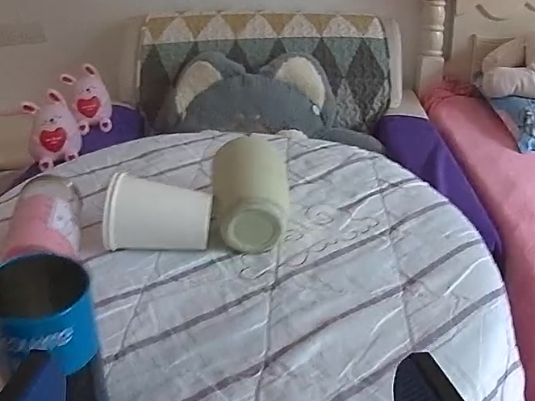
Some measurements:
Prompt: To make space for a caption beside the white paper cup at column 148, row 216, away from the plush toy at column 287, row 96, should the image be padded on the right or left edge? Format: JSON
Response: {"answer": "left"}

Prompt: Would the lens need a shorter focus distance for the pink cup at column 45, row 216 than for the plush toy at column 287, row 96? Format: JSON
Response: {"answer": "yes"}

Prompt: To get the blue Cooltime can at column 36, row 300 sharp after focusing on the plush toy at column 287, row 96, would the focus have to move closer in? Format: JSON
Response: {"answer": "yes"}

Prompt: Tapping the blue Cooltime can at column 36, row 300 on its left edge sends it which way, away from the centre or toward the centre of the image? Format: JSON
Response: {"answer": "toward the centre"}

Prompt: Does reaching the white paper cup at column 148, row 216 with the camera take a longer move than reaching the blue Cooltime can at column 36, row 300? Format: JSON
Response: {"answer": "yes"}

